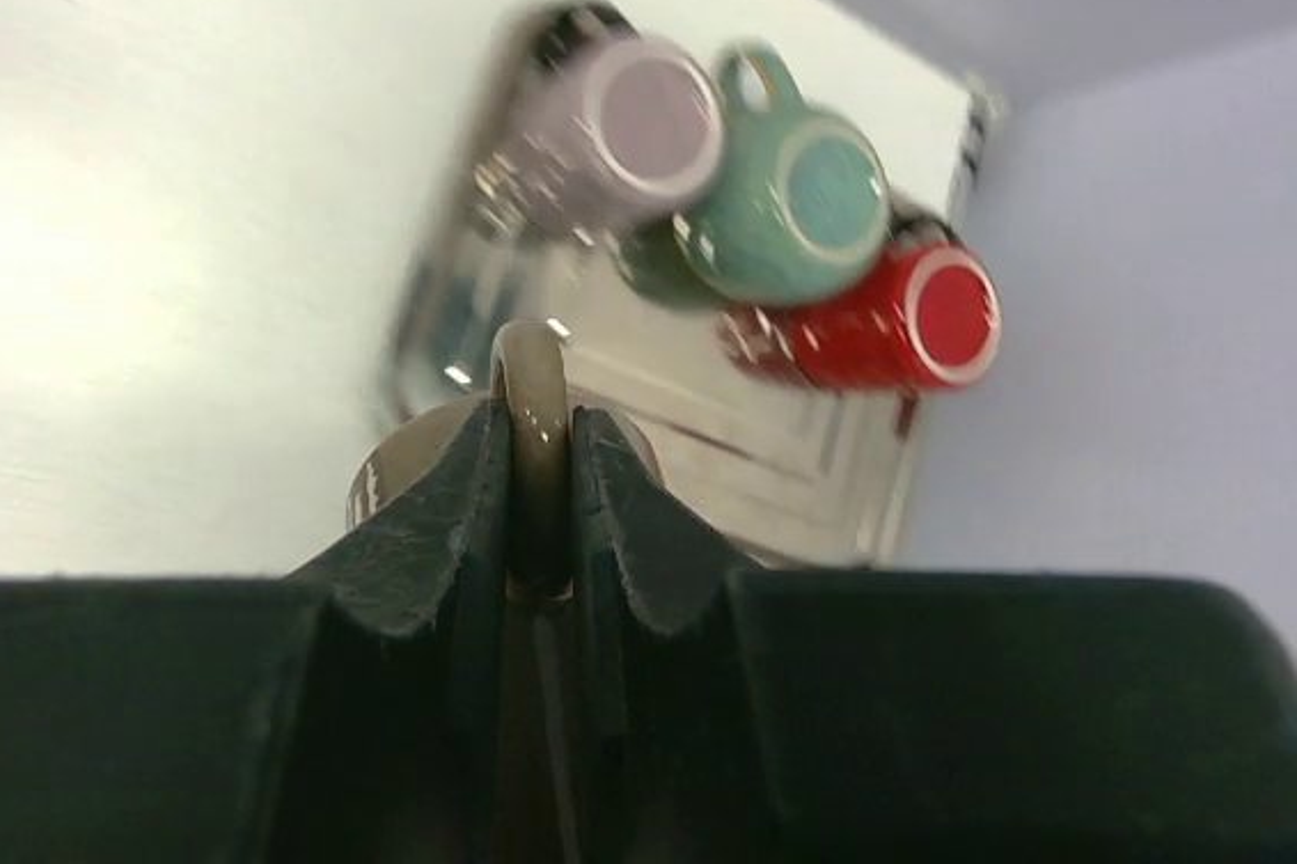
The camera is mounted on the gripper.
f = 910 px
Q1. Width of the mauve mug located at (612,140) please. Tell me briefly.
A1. roughly 113 millimeters

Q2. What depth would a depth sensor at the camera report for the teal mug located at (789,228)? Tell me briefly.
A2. 447 millimeters or so.

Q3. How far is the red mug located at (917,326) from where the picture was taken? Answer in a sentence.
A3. Its depth is about 477 millimeters.

